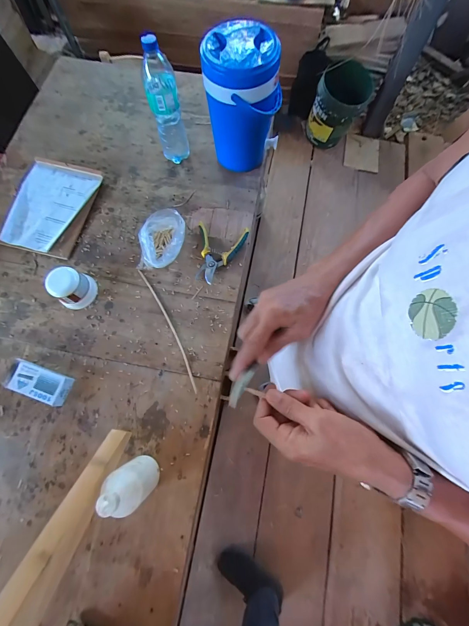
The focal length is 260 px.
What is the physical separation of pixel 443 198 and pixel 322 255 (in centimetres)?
148.1

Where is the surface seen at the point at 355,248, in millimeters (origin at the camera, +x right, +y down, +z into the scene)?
(158, -84, 336)

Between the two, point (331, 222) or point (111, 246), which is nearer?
point (111, 246)

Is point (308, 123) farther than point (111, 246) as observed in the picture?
Yes

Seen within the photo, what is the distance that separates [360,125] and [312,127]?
41.7 centimetres

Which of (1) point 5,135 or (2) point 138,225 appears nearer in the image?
(2) point 138,225

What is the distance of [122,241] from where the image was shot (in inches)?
27.95

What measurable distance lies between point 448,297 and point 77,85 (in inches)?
47.85

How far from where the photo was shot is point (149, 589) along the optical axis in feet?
1.612

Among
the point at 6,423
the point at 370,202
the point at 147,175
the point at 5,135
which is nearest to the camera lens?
the point at 6,423

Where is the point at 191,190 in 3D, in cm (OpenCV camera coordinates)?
(-12.7, -36.4, 76.6)

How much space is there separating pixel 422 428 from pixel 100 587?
2.181ft

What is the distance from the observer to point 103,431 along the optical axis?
1.892 feet

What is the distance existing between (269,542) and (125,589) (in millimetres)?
870

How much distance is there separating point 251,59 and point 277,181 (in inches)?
42.25

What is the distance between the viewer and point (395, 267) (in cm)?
23.7

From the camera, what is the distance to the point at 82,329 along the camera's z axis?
64.6 centimetres

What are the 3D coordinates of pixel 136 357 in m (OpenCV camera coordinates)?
(-0.238, 0.107, 0.622)

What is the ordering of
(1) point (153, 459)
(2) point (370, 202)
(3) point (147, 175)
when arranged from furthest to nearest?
(2) point (370, 202)
(3) point (147, 175)
(1) point (153, 459)

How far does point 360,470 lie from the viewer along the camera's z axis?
0.236 metres

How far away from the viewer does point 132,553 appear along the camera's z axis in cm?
51.0

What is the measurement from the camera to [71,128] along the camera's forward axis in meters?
0.823

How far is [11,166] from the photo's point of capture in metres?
0.784
